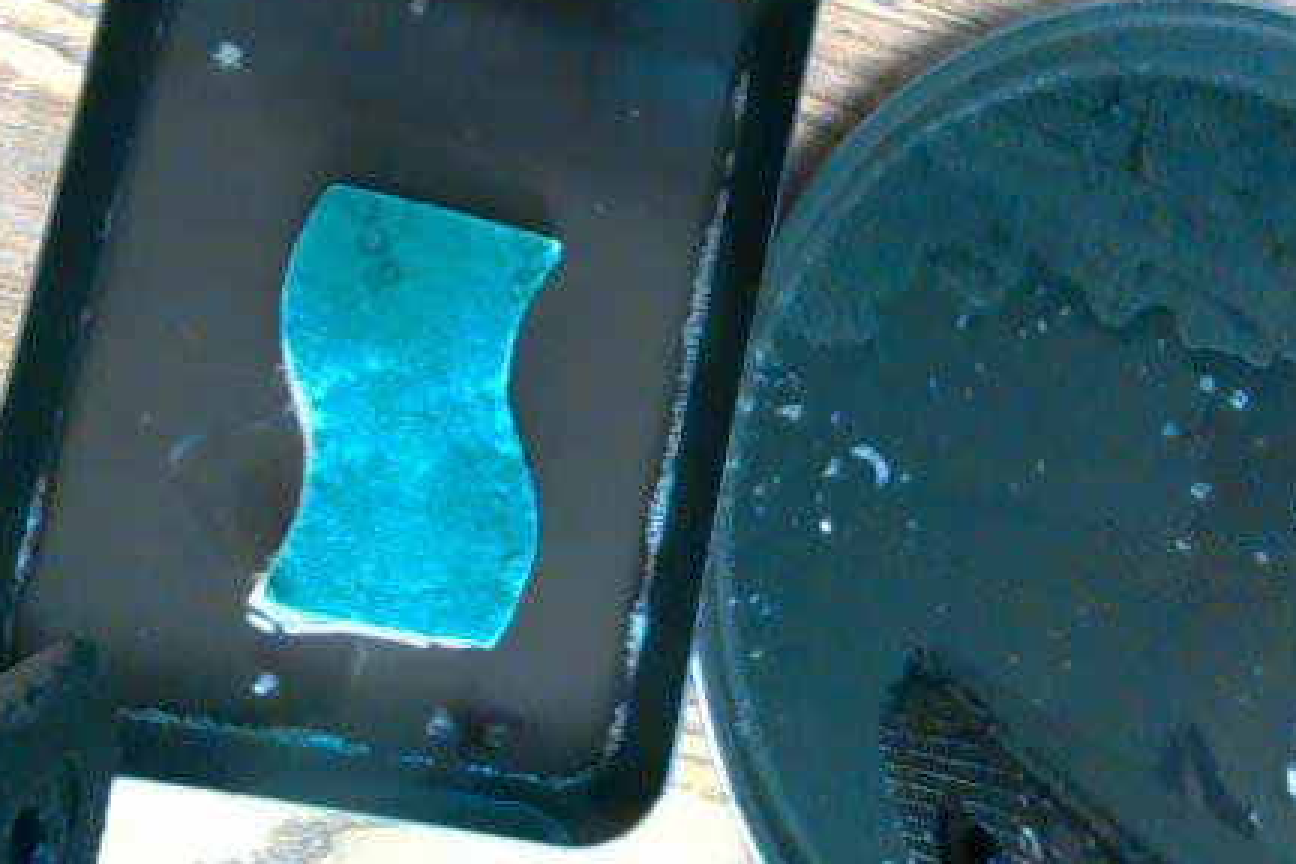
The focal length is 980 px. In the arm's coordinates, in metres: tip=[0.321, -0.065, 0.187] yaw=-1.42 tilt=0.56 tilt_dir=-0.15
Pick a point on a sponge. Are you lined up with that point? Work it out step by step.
Sponge: pixel (406, 415)
Going straight down, the gripper lands at: (388, 522)
Gap right in the picture ≈ 0.004 m
Gap up in the picture ≈ 0.029 m
Picture right, in the arm's axes = (cos(yaw), sin(yaw)) = (cos(-1.42), sin(-1.42)) = (0.150, -0.989)
Picture up, in the arm's axes = (-sin(yaw), cos(yaw)) = (0.989, 0.150)
Move = gap right · picture right + gap up · picture up = 0.004 · (0.150, -0.989) + 0.029 · (0.989, 0.150) = (0.029, 0.000) m
Goal = tip + move = (0.321, -0.065) + (0.029, 0.000) = (0.350, -0.065) m
Length of the move = √(0.029² + 0.000²) = 0.029 m
Lined up (within 0.02 m)? 0.029 ≥ 0.02, so no
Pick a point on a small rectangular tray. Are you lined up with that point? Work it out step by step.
Small rectangular tray: pixel (70, 262)
Going straight down, the gripper lands at: (388, 522)
Gap right in the picture ≈ -0.086 m
Gap up in the picture ≈ 0.069 m
Picture right, in the arm's axes = (cos(yaw), sin(yaw)) = (cos(-1.42), sin(-1.42)) = (0.150, -0.989)
Picture up, in the arm's axes = (-sin(yaw), cos(yaw)) = (0.989, 0.150)
Move = gap right · picture right + gap up · picture up = -0.086 · (0.150, -0.989) + 0.069 · (0.989, 0.150) = (0.055, 0.095) m
Goal = tip + move = (0.321, -0.065) + (0.055, 0.095) = (0.376, 0.030) m
Length of the move = √(0.055² + 0.095²) = 0.110 m
Lined up (within 0.02 m)? 0.110 ≥ 0.02, so no
